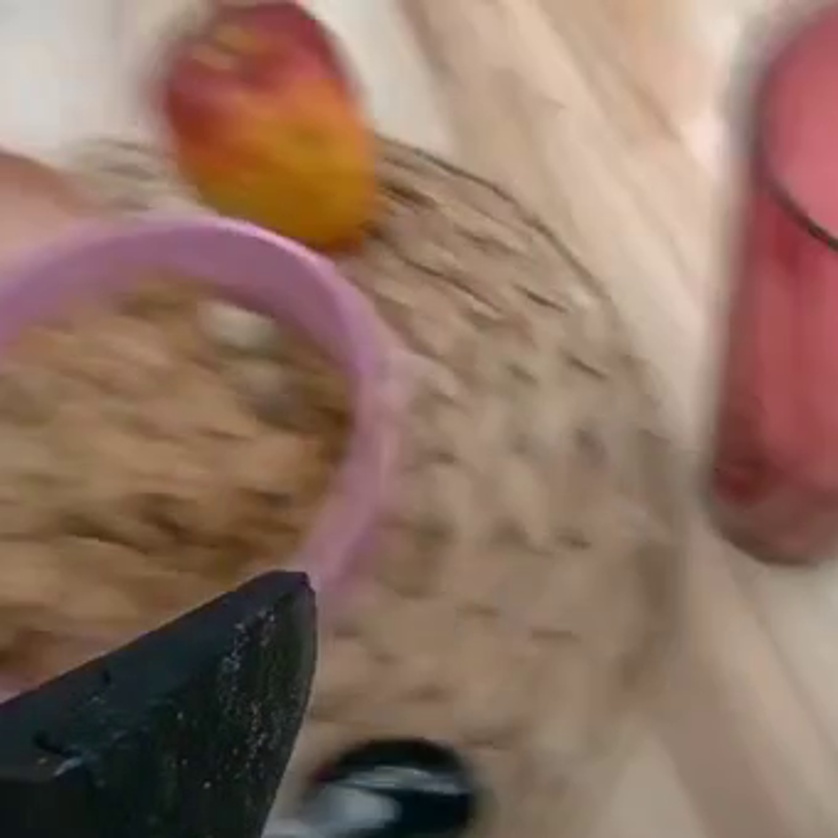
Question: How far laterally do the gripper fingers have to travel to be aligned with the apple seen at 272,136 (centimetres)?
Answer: Roughly 9.5 centimetres left.

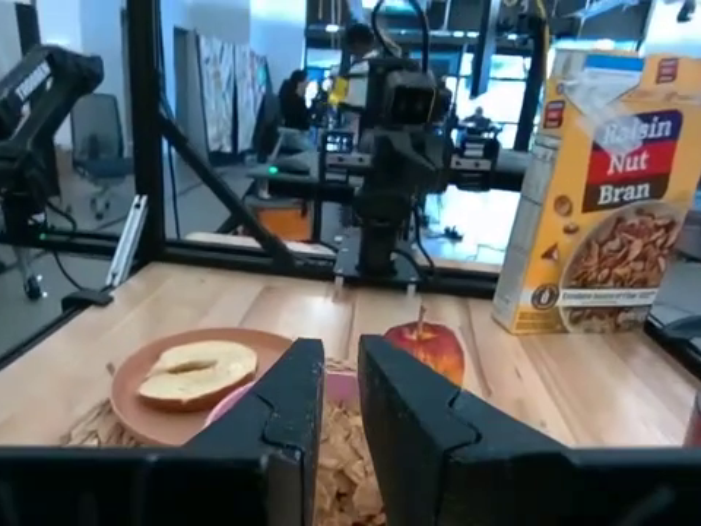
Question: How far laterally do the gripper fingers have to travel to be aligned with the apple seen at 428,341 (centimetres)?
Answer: Roughly 9.1 centimetres right.

